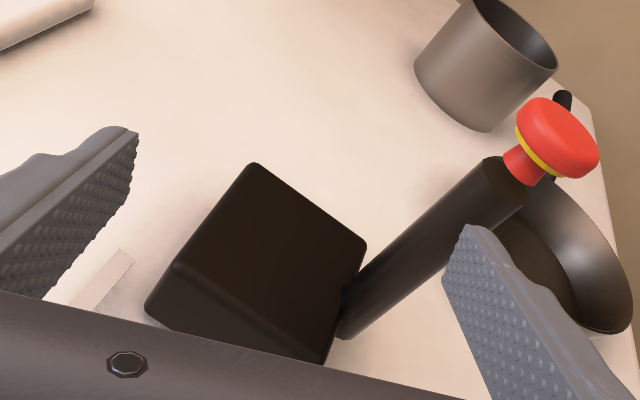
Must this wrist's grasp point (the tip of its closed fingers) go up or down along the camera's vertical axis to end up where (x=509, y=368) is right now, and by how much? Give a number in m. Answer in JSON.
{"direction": "down", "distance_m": 0.037}

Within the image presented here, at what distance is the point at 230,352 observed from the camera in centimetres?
7.3

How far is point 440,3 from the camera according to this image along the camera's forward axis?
33.95 inches

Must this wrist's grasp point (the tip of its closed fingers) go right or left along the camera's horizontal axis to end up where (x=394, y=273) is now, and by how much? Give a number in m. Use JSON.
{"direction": "right", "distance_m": 0.043}

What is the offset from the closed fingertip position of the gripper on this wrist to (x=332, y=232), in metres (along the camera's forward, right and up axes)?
(0.140, 0.015, -0.015)

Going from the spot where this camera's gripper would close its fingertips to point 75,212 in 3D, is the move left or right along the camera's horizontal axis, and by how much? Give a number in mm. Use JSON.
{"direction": "left", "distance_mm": 51}

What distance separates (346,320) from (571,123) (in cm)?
14.9

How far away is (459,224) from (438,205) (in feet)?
0.046

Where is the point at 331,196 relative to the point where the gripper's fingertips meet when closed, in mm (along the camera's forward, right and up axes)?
(242, 16, 6)

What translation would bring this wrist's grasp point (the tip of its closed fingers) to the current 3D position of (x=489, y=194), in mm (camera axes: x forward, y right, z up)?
(41, 77, 6)

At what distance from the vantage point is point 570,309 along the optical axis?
505mm

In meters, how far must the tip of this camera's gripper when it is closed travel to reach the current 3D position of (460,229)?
0.087

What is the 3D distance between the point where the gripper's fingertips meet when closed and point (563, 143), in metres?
0.100

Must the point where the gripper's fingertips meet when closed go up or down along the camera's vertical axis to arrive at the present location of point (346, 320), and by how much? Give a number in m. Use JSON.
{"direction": "down", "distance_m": 0.061}

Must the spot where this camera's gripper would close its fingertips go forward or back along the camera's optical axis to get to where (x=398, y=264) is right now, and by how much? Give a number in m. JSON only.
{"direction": "forward", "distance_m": 0.078}

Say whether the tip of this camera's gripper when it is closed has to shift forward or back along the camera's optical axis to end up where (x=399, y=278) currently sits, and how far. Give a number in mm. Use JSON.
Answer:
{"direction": "forward", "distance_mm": 81}

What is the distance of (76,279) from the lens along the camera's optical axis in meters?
0.278

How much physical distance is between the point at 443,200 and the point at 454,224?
0.041 feet

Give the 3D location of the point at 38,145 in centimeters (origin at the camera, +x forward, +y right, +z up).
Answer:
(31.4, -16.0, 3.1)

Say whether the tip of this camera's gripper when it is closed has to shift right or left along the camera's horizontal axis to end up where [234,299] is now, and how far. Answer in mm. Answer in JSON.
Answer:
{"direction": "left", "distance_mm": 33}
